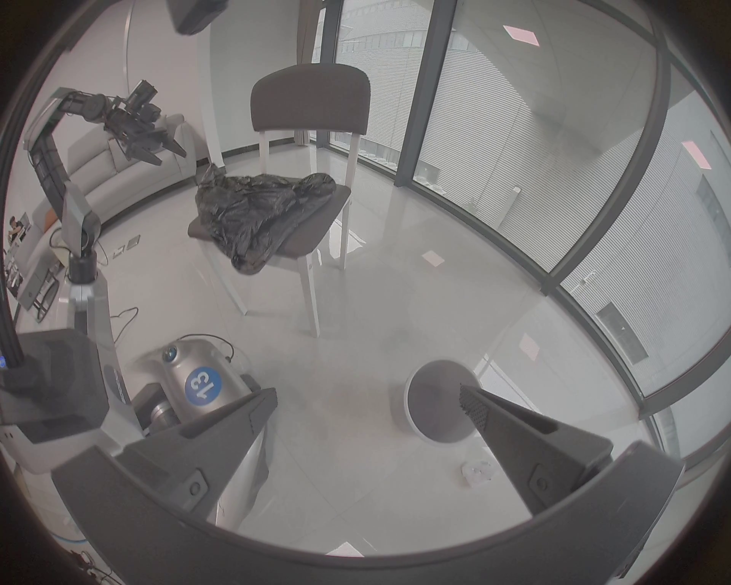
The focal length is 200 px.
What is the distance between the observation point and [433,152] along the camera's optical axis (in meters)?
1.341

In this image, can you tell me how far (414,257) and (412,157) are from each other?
1033mm

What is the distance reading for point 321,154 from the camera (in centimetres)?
201.8

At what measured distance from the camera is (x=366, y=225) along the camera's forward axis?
1.191 metres

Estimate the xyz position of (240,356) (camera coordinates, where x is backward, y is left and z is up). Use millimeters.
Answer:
(-643, 463, -237)

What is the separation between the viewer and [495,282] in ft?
3.342

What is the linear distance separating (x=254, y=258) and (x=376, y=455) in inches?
25.82

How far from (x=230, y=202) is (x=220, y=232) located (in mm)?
88

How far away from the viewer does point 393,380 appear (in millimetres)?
667

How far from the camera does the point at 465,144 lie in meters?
1.113

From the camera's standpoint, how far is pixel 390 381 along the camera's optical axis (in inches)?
26.15

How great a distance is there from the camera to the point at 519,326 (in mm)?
847

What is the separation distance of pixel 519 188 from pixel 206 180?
1578 mm

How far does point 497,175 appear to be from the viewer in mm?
1051

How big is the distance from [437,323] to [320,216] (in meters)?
0.647

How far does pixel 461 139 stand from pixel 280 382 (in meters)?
1.809

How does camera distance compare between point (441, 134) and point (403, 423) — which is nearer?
point (403, 423)

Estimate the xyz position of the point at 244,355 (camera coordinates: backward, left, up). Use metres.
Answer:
(-0.647, 0.448, -0.235)

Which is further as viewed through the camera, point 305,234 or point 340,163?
point 340,163

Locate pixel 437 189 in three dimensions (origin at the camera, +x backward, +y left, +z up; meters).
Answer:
(-1.483, -0.621, 0.871)

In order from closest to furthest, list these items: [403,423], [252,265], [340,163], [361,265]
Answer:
1. [252,265]
2. [403,423]
3. [361,265]
4. [340,163]

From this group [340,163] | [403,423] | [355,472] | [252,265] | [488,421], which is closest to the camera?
[488,421]

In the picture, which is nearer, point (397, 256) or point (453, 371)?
point (453, 371)
